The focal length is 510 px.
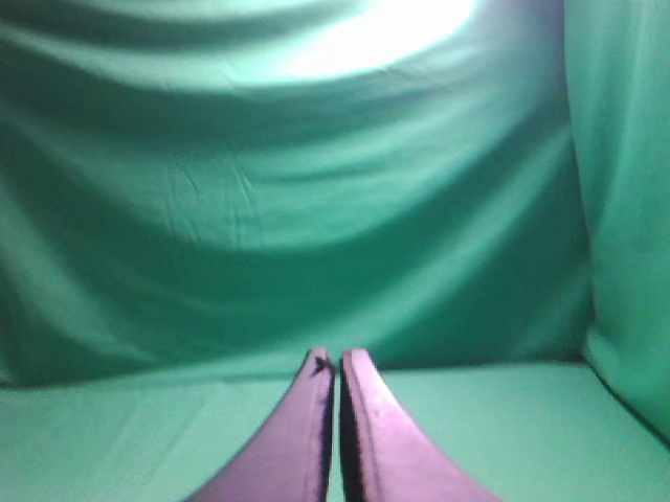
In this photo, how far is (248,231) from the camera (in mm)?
712

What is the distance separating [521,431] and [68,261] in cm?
65.2

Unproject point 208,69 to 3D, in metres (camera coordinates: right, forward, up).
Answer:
(-0.160, 0.641, 0.202)

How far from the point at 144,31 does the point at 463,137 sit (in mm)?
418

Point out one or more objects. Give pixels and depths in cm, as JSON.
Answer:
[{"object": "draped backdrop", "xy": [263, 209], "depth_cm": 70.4}]

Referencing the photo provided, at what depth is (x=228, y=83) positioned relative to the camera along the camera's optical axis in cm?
64.1

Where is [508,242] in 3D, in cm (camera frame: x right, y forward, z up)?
(23.3, 70.2, -1.4)

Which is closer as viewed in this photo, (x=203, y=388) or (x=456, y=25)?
(x=456, y=25)

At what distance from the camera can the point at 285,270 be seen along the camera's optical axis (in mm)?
737

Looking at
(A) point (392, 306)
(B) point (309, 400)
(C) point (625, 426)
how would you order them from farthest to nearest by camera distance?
1. (A) point (392, 306)
2. (C) point (625, 426)
3. (B) point (309, 400)

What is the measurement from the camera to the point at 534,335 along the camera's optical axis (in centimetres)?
73.4

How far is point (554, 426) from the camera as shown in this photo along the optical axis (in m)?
0.592

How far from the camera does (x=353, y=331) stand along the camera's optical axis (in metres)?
0.760

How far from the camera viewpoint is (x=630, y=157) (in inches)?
21.13

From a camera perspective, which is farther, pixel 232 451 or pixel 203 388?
pixel 203 388

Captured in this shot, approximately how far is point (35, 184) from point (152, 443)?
39.0 centimetres

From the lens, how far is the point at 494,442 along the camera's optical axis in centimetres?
57.5

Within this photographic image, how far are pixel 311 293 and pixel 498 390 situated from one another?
28.7 centimetres
